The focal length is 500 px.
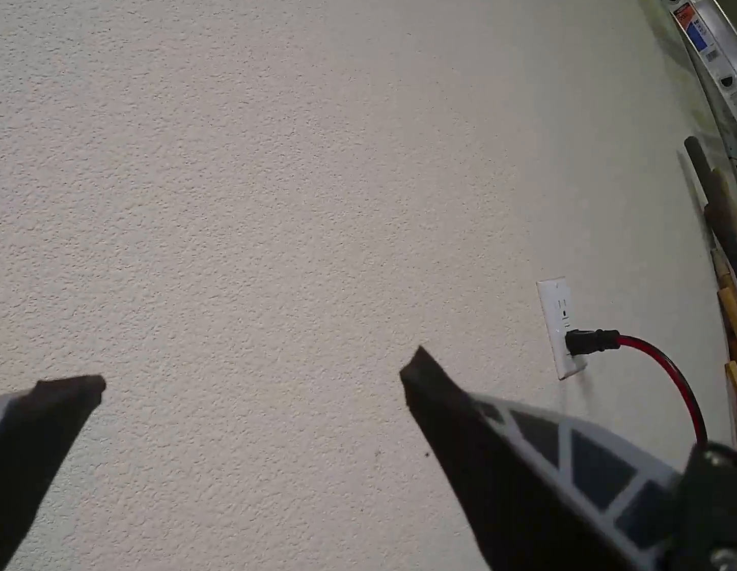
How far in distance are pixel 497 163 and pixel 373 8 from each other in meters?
0.230

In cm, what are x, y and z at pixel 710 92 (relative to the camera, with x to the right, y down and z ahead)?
(137.7, -73.6, 193.2)

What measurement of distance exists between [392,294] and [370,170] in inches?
4.52

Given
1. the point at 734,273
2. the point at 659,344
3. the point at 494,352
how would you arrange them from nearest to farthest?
1. the point at 494,352
2. the point at 659,344
3. the point at 734,273

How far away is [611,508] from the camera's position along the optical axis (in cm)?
7.4

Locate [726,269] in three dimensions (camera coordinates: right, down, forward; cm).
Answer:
(90.0, -3.3, 126.7)

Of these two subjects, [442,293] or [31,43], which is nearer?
[31,43]

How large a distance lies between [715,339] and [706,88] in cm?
127.4

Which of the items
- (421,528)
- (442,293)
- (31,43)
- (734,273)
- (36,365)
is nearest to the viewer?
(36,365)

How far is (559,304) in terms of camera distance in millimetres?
635

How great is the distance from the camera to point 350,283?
41.0 centimetres

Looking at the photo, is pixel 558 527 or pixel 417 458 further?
pixel 417 458

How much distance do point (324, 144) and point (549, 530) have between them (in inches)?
15.17

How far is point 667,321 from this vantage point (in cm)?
90.2

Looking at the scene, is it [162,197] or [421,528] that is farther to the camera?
[421,528]

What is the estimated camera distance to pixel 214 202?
33.7 cm

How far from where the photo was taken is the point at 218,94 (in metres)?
0.358

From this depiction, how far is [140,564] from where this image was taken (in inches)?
10.08

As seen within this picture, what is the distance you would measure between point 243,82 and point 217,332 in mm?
204

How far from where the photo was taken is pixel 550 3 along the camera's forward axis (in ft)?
2.939

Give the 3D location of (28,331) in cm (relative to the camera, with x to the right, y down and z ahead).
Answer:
(-18.3, 2.7, 23.7)

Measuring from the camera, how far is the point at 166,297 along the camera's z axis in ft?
0.978

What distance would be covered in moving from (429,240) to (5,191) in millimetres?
365
